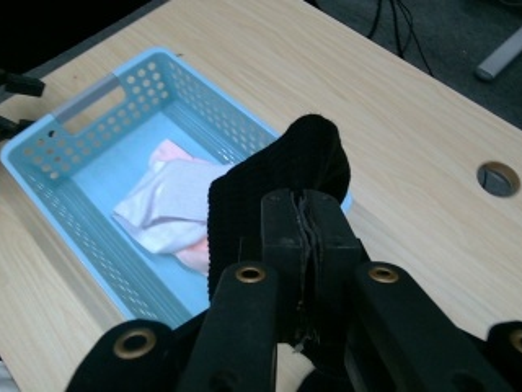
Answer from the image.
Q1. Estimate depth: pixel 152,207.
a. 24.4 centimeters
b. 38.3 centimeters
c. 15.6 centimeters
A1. b.

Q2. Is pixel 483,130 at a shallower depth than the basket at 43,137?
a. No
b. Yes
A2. a.

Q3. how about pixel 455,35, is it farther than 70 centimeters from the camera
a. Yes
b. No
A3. a.

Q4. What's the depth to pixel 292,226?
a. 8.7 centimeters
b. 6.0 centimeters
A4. a.

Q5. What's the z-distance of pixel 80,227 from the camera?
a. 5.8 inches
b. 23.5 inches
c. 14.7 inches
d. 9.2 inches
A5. c.

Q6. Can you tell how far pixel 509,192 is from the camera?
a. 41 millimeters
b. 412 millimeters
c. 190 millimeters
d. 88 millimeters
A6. b.

